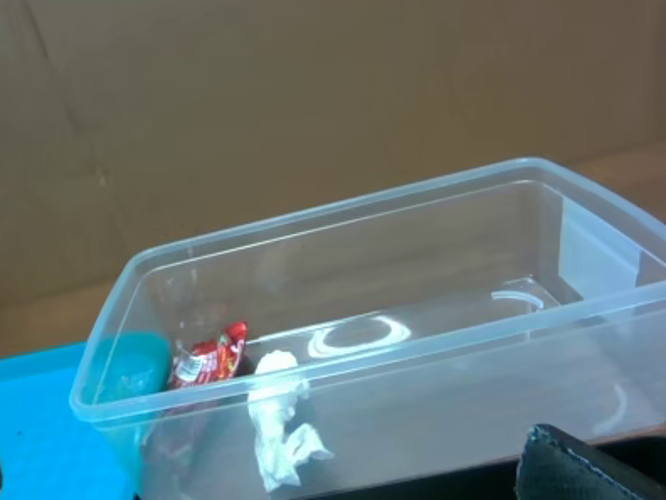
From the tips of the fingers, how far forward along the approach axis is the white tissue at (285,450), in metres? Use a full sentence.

The along-axis distance from the fingertips to the white tissue at (285,450) works out to 0.147 m.

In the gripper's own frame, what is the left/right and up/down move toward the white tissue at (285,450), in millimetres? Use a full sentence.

The alignment correction needed for the white tissue at (285,450) in the gripper's own frame is 14 mm right and 144 mm down.

